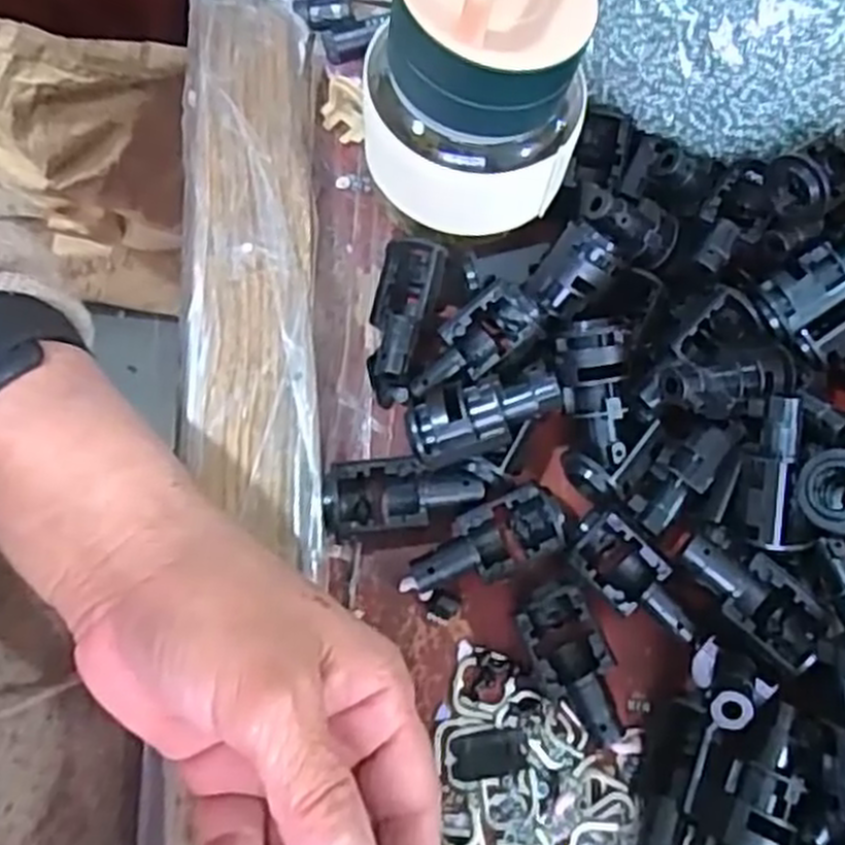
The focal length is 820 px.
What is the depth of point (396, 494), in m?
0.275
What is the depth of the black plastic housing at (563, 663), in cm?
27.4
